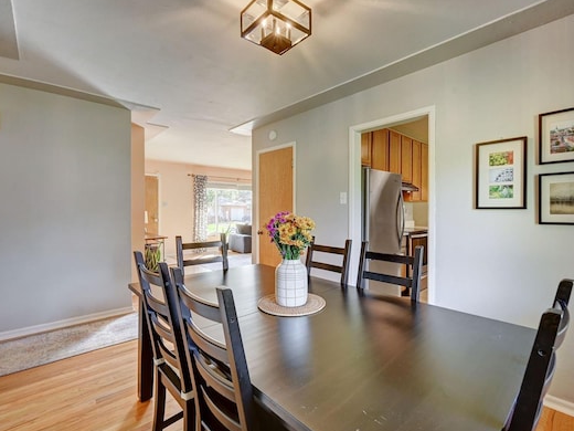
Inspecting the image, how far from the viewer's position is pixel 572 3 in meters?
1.50

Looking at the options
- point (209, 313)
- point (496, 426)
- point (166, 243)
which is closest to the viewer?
point (496, 426)

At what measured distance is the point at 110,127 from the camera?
3417 mm

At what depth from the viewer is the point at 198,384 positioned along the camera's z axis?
1.09 metres

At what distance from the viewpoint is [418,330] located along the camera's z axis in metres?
1.14

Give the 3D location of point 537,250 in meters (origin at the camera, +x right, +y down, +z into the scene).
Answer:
(1.58, 0.22, 1.75)

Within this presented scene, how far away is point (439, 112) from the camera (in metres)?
2.22

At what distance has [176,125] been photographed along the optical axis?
164 inches

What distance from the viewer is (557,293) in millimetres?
787

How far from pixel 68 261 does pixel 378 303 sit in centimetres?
320

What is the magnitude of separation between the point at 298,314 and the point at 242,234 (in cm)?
701

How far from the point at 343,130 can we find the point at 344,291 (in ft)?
6.09

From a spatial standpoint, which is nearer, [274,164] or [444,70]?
[444,70]

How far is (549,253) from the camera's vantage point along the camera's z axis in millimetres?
1699

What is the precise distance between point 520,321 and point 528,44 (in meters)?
1.77

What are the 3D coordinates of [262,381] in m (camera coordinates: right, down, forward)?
(-0.07, 0.48, 0.86)

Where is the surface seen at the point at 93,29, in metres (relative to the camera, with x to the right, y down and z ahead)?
(-1.21, -1.18, 1.97)

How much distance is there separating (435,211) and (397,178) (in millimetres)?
1303

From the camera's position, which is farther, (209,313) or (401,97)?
(401,97)

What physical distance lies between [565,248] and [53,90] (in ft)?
14.3

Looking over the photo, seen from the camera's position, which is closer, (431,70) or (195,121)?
(431,70)

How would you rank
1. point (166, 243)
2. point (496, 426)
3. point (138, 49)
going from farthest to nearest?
1. point (166, 243)
2. point (138, 49)
3. point (496, 426)

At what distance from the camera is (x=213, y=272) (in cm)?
217
